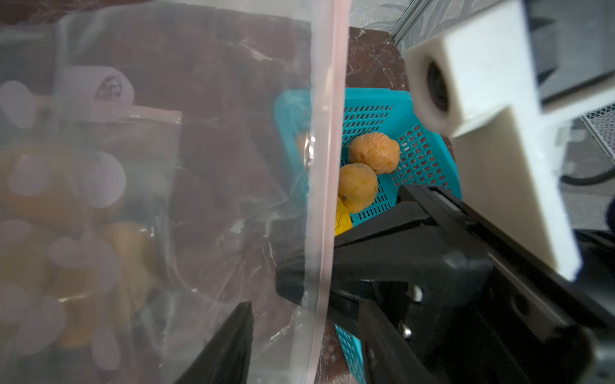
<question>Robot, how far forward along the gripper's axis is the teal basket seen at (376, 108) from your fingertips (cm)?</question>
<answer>28.6 centimetres.</answer>
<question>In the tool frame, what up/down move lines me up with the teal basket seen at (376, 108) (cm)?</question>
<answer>4.4 centimetres up.</answer>
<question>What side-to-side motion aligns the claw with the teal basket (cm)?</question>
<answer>10.9 centimetres right.</answer>
